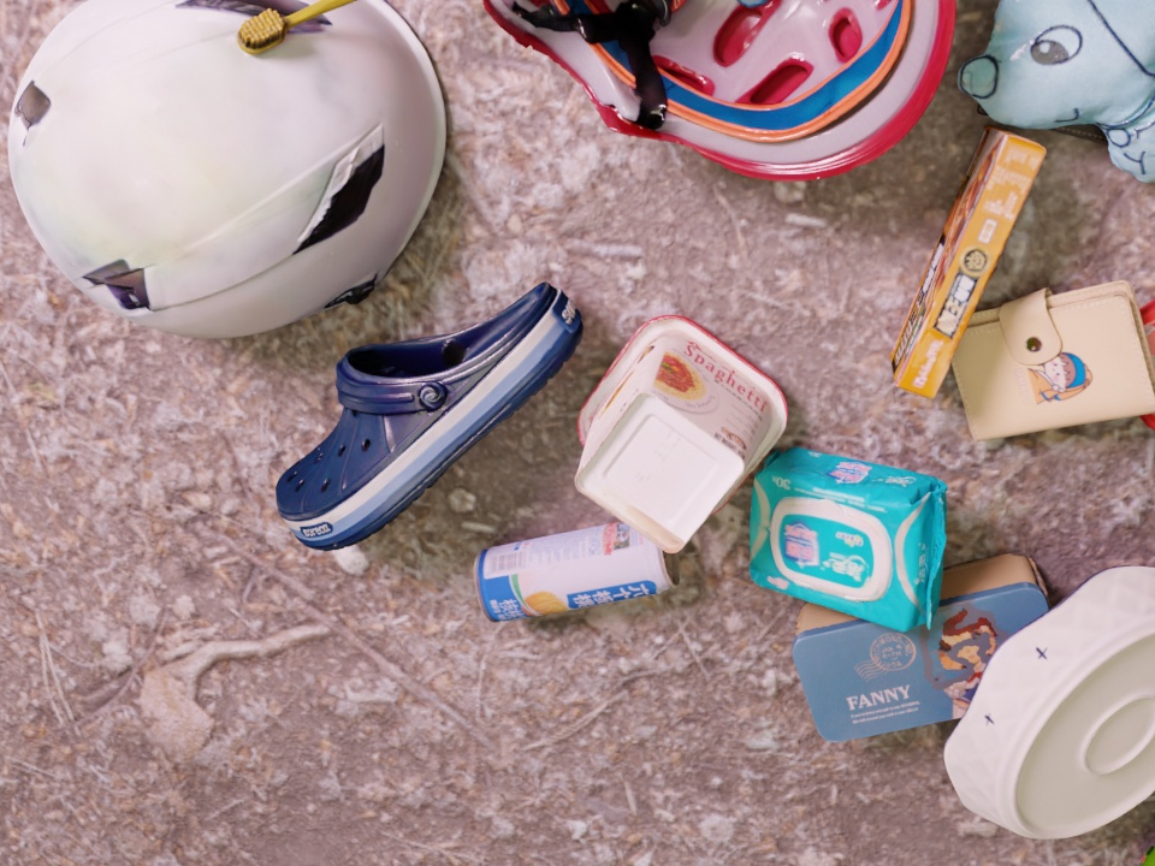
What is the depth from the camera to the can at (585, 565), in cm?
76.3
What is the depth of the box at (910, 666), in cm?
74.6
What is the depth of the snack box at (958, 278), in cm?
65.0
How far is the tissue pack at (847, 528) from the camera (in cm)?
70.6
